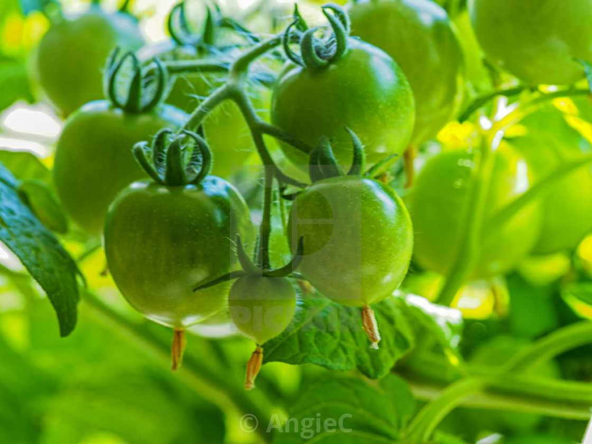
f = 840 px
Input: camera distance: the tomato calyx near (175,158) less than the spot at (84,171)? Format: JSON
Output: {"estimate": true}
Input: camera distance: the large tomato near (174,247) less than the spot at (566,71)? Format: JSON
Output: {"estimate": true}
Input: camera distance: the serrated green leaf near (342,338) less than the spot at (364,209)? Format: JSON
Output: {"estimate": false}
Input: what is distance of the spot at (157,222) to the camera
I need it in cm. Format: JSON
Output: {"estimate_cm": 18.9}
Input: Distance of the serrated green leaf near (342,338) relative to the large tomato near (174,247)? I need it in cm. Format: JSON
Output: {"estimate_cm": 5.1}
